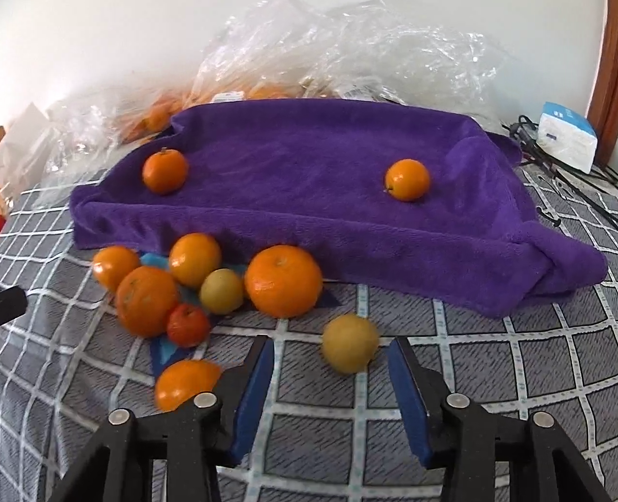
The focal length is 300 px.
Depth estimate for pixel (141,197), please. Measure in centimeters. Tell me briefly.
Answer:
24.5cm from the camera.
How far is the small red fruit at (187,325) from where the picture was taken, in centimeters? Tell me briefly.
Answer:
Approximately 14.0cm.
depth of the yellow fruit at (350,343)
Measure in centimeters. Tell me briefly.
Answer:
Somewhere near 12.5cm.
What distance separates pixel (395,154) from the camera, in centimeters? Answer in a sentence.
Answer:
It's roughly 26.4cm from the lens.
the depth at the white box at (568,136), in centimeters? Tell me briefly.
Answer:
25.4cm or so.
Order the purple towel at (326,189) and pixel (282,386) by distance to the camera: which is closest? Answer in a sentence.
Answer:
The nearer one is pixel (282,386).
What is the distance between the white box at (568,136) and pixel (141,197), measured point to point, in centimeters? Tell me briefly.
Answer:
Approximately 49.4cm.
